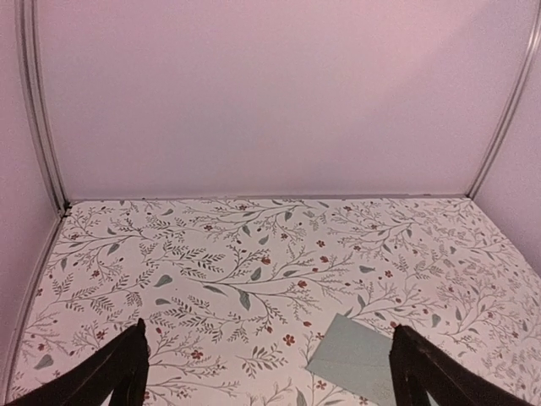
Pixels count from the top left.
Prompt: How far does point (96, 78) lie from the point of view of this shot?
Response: about 421 mm

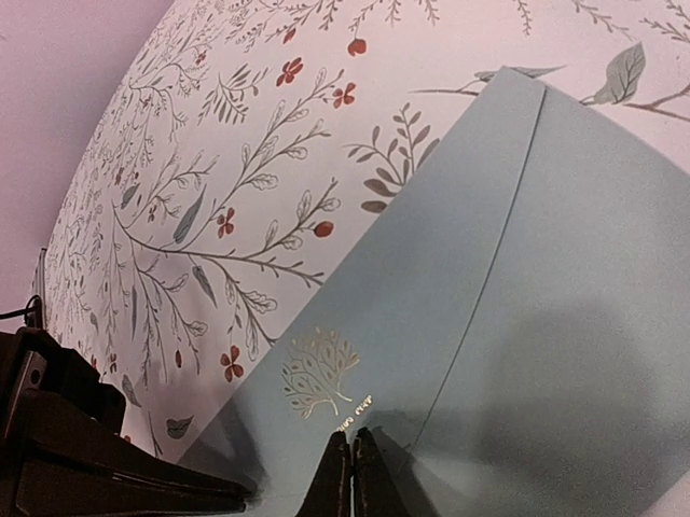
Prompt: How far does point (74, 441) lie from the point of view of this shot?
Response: about 89 mm

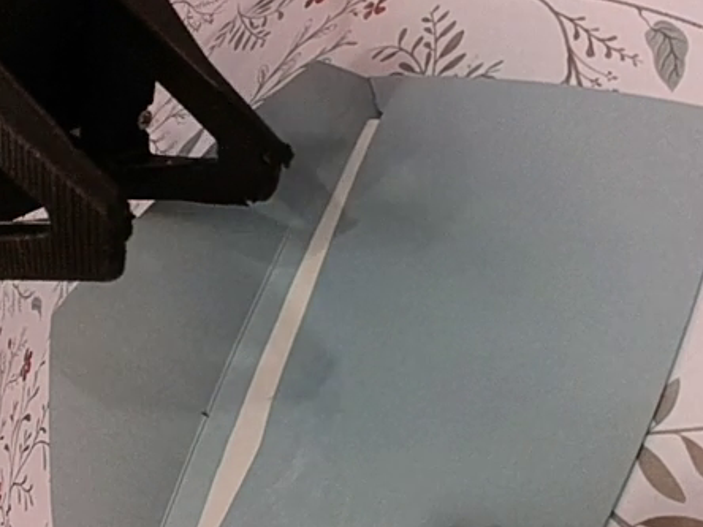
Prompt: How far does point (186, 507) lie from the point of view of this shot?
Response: about 140 mm

